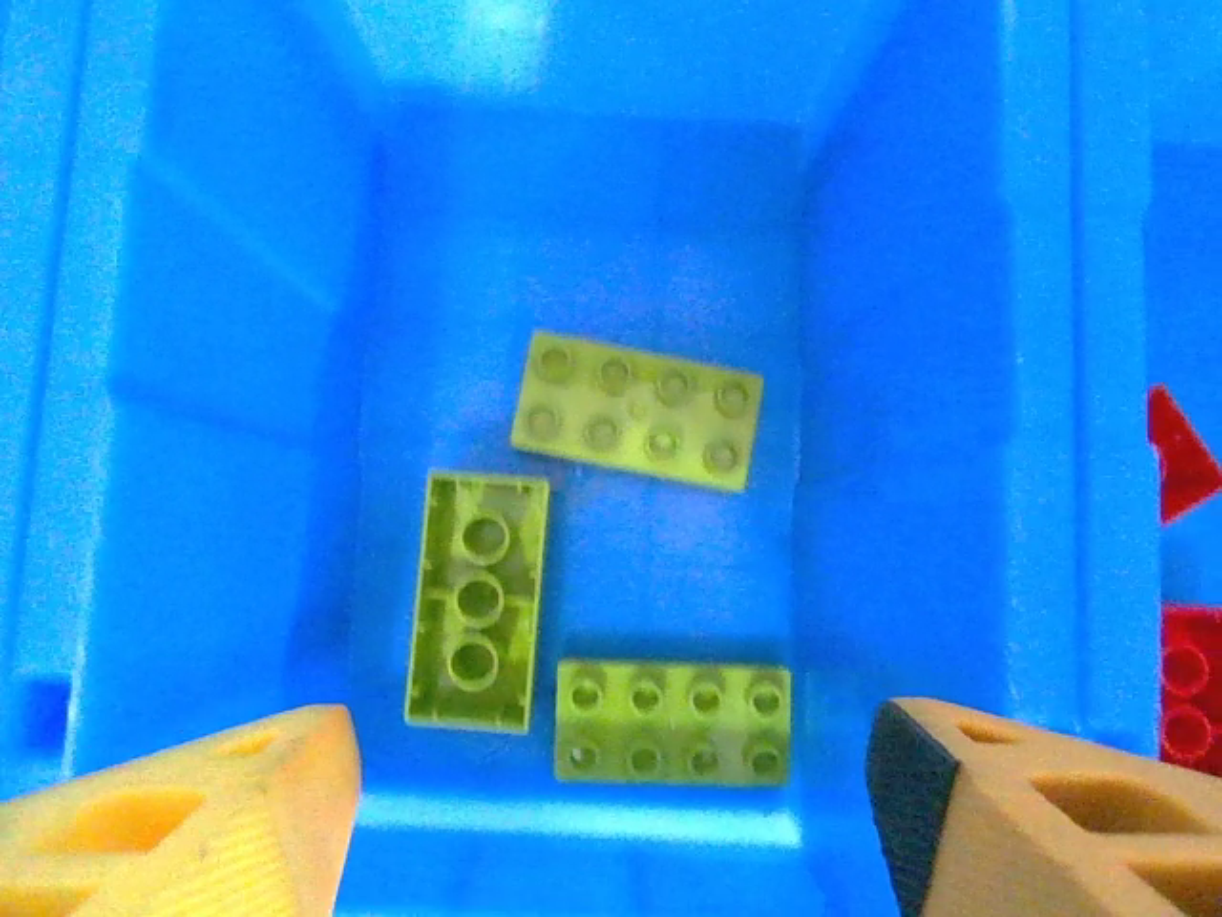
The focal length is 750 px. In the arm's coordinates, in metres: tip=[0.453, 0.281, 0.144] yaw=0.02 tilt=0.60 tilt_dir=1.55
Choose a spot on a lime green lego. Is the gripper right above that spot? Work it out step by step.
Lime green lego: pixel (604, 405)
Spot straight below the gripper: (600, 643)
Error right in the image: about 0.001 m
Error up in the image: about 0.065 m
Image right, in the arm's axes = (cos(yaw), sin(yaw)) = (cos(0.02), sin(0.02)) = (1.000, 0.020)
Image up, in the arm's axes = (-sin(yaw), cos(yaw)) = (-0.020, 1.000)
Move = error right * image right + error up * image up = 0.001 * (1.000, 0.020) + 0.065 * (-0.020, 1.000) = (0.000, 0.065) m
Target = tip + move = (0.453, 0.281) + (0.000, 0.065) = (0.453, 0.346) m
Distance to move = sqrt(0.000^2 + 0.065^2) = 0.065 m
Lined up (within 0.02 m)? 0.065 >= 0.02, so no
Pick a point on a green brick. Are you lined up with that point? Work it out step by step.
Green brick: pixel (634, 721)
Spot straight below the gripper: (600, 643)
Error right in the image: about 0.009 m
Error up in the image: about -0.019 m
Image right, in the arm's axes = (cos(yaw), sin(yaw)) = (cos(0.02), sin(0.02)) = (1.000, 0.020)
Image up, in the arm's axes = (-sin(yaw), cos(yaw)) = (-0.020, 1.000)
Move = error right * image right + error up * image up = 0.009 * (1.000, 0.020) + (-0.019) * (-0.020, 1.000) = (0.009, -0.019) m
Target = tip + move = (0.453, 0.281) + (0.009, -0.019) = (0.462, 0.262) m
Distance to move = sqrt(0.009^2 + (-0.019)^2) = 0.021 m
Lined up (within 0.02 m)? 0.021 >= 0.02, so no
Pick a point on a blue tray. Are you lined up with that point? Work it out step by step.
Blue tray: pixel (302, 228)
Spot straight below the gripper: (600, 643)
Error right in the image: about -0.071 m
Error up in the image: about 0.102 m
Image right, in the arm's axes = (cos(yaw), sin(yaw)) = (cos(0.02), sin(0.02)) = (1.000, 0.020)
Image up, in the arm's axes = (-sin(yaw), cos(yaw)) = (-0.020, 1.000)
Move = error right * image right + error up * image up = -0.071 * (1.000, 0.020) + 0.102 * (-0.020, 1.000) = (-0.073, 0.101) m
Target = tip + move = (0.453, 0.281) + (-0.073, 0.101) = (0.380, 0.382) m
Distance to move = sqrt((-0.073)^2 + 0.101^2) = 0.125 m
Lined up (within 0.02 m)? 0.125 >= 0.02, so no
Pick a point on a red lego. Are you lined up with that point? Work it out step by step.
Red lego: pixel (1190, 469)
Spot straight below the gripper: (600, 643)
Error right in the image: about 0.157 m
Error up in the image: about 0.046 m
Image right, in the arm's axes = (cos(yaw), sin(yaw)) = (cos(0.02), sin(0.02)) = (1.000, 0.020)
Image up, in the arm's axes = (-sin(yaw), cos(yaw)) = (-0.020, 1.000)
Move = error right * image right + error up * image up = 0.157 * (1.000, 0.020) + 0.046 * (-0.020, 1.000) = (0.156, 0.049) m
Target = tip + move = (0.453, 0.281) + (0.156, 0.049) = (0.609, 0.330) m
Distance to move = sqrt(0.156^2 + 0.049^2) = 0.164 m
Lined up (within 0.02 m)? 0.164 >= 0.02, so no
